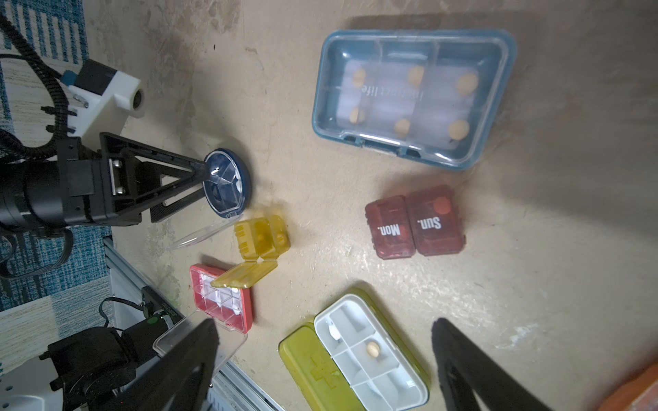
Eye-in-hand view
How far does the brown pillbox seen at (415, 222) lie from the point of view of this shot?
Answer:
15.1 centimeters
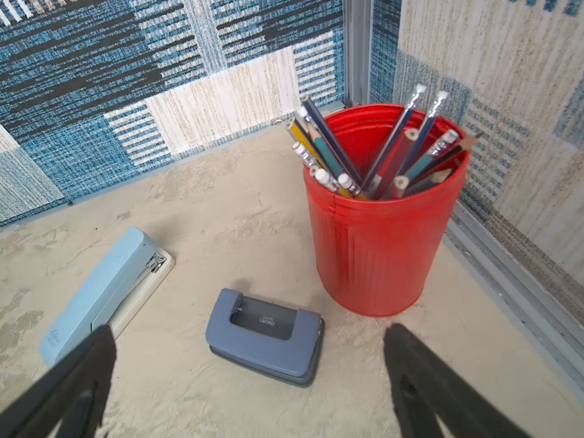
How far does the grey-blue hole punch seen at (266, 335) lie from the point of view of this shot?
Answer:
27.6 centimeters
